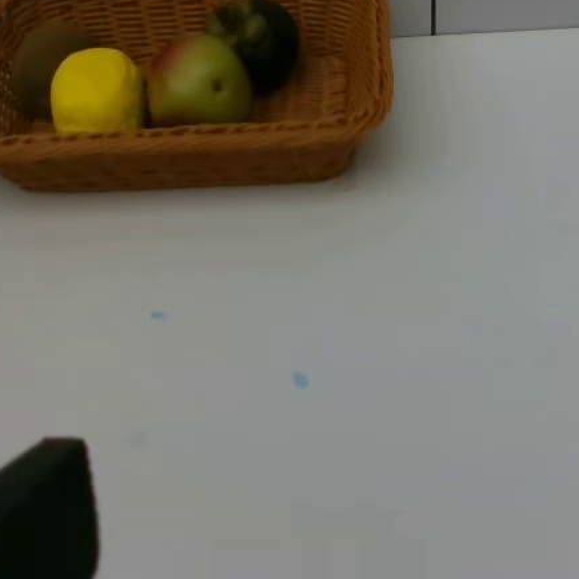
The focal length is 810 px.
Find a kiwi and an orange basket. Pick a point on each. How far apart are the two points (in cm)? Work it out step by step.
Kiwi: at (48, 48), depth: about 57.3 cm
Orange basket: at (176, 162), depth: about 52.4 cm
Offset across the image: about 13.2 cm
Depth offset = 57.3 - 52.4 = 4.9 cm
Straight-line distance = sqrt(offset across the image^2 + depth offset^2) = sqrt(13.2^2 + 4.9^2) = 14.1 cm
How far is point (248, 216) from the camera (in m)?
0.537
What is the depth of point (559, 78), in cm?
62.9
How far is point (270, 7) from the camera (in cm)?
58.3
